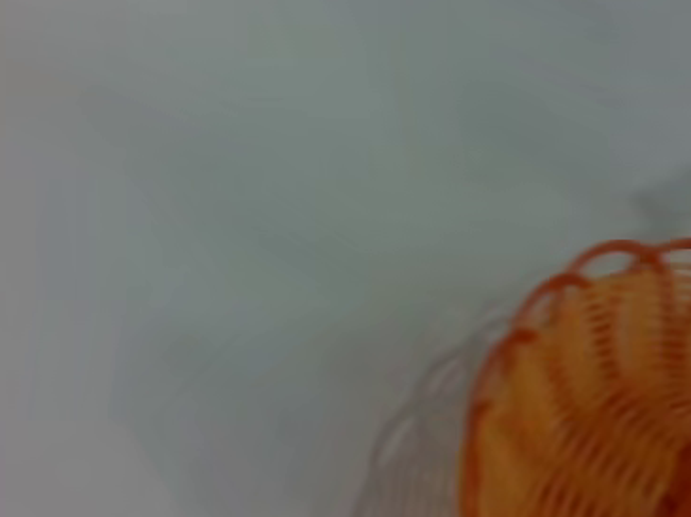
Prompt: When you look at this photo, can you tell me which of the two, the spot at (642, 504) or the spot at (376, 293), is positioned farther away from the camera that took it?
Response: The spot at (376, 293).

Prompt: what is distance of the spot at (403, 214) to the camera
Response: 39.4 centimeters.

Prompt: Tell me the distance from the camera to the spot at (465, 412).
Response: 34.1 centimeters.

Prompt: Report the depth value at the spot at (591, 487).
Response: 31.3 centimeters.

